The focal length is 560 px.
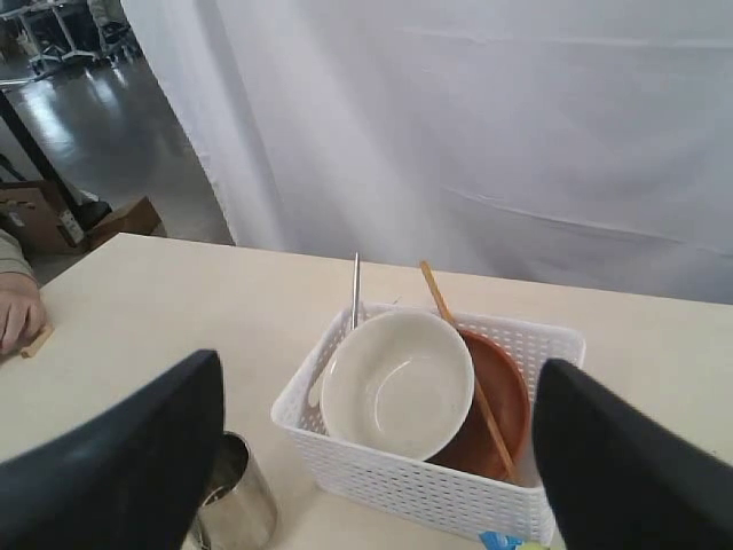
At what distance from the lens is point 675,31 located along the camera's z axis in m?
0.707

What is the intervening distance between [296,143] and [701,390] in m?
0.790

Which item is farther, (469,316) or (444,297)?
(444,297)

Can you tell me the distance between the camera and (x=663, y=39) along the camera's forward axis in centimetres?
71.8

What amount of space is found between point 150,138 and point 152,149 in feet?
0.866

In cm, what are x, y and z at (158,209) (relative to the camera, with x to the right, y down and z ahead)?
(-104.4, -21.2, 286.1)

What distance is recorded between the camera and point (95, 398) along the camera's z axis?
2.094 feet

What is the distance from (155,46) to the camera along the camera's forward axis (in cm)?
108.9

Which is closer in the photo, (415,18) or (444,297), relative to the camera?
(444,297)

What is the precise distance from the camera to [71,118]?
4682 millimetres

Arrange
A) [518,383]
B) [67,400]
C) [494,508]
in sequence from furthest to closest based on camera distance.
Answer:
[67,400]
[518,383]
[494,508]

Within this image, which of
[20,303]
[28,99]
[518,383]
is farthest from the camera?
[28,99]

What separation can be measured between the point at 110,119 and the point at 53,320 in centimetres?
413.0

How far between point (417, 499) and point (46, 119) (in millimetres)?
5351

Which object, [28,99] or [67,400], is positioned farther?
[28,99]

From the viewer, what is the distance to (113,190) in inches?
126.00

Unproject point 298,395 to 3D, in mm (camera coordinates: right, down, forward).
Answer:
(-55, 119, 464)

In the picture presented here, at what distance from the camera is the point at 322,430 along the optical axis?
18.88 inches

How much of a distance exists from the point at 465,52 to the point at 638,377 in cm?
52.8

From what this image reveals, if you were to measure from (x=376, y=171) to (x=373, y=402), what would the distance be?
0.606 metres

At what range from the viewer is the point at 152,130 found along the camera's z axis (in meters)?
4.005

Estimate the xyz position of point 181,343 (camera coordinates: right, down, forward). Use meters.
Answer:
(-0.224, 0.112, 0.690)

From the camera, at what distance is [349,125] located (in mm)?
995
